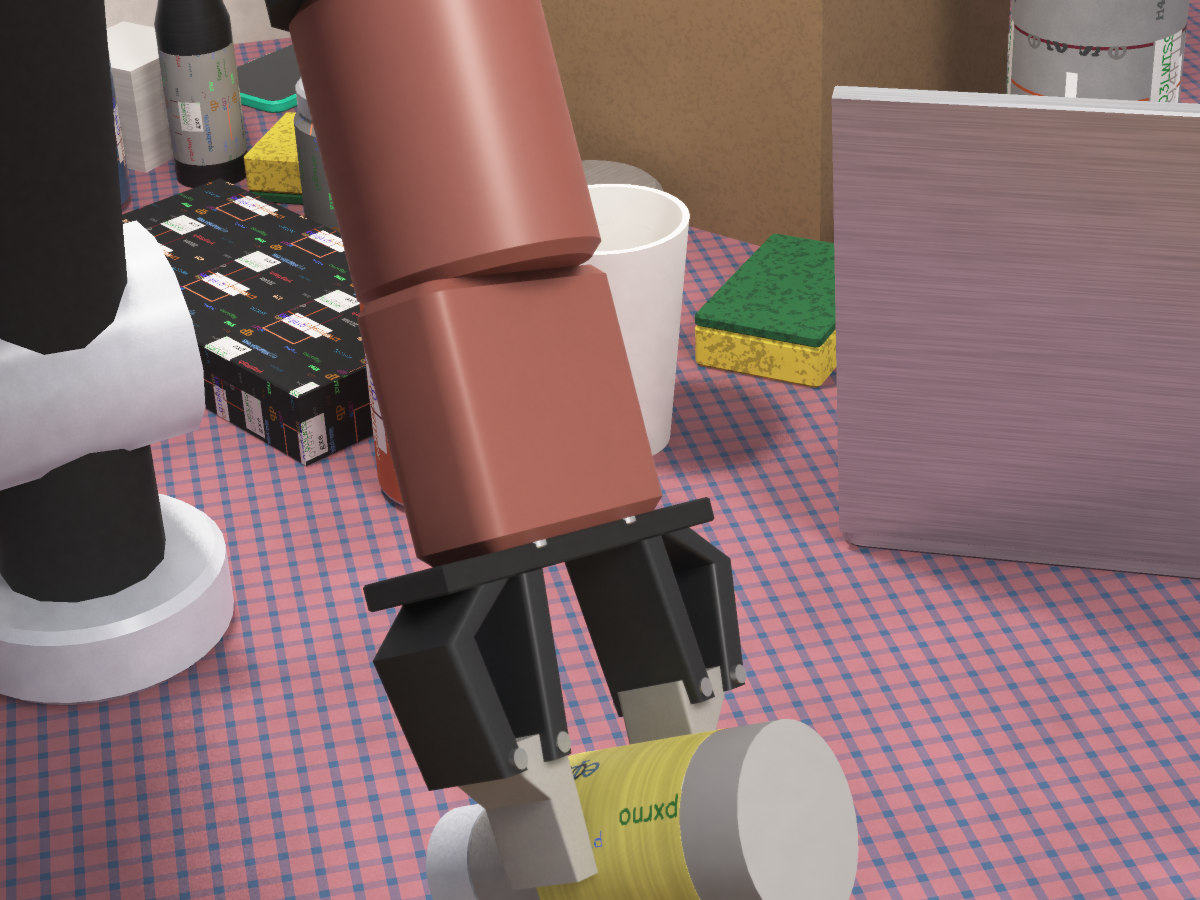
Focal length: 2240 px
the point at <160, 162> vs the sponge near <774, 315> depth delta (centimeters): 26.4
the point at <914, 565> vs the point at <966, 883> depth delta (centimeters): 17.0
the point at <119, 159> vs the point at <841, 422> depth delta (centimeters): 36.3
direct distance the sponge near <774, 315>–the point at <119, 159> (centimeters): 41.7
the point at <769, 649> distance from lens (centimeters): 88.8
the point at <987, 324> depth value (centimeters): 85.7
